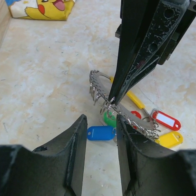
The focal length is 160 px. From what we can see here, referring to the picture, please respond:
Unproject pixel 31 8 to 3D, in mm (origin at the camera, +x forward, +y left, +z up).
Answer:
(415, 173, 233)

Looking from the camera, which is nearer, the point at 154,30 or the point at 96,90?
the point at 154,30

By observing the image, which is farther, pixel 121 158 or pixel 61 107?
pixel 61 107

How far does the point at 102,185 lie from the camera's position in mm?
210

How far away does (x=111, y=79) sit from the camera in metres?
0.315

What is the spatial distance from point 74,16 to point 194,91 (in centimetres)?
36.0

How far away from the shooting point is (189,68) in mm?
345

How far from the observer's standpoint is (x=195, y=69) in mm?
344

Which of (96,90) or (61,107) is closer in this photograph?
(96,90)

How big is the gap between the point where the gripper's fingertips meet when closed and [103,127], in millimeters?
93

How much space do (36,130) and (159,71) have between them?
0.865 ft

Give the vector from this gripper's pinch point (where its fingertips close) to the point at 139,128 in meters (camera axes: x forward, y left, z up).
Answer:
(0.064, -0.053, -0.022)

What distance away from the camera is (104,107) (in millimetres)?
200

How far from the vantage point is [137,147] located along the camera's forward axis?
0.242 feet

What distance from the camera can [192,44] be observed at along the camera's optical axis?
398mm

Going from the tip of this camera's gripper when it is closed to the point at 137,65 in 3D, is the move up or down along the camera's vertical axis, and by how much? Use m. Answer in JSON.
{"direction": "up", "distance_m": 0.054}

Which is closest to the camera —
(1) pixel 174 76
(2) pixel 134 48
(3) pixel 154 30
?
(3) pixel 154 30

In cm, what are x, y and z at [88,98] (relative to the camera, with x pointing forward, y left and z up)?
(28.9, 1.7, -0.1)

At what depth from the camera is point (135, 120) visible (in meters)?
0.218

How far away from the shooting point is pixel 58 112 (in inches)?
10.68

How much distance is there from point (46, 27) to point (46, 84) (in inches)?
7.60

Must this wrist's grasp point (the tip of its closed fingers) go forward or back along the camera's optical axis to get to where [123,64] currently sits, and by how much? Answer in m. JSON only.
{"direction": "forward", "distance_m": 0.023}

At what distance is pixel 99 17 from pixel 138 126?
0.356 metres

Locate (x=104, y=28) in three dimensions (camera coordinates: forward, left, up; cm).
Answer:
(42.1, -1.7, 18.5)

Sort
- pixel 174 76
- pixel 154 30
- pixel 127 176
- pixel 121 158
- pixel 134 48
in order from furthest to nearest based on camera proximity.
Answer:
pixel 174 76 → pixel 134 48 → pixel 154 30 → pixel 121 158 → pixel 127 176

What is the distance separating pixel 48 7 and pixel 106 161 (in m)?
0.402

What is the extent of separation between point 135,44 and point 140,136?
103 millimetres
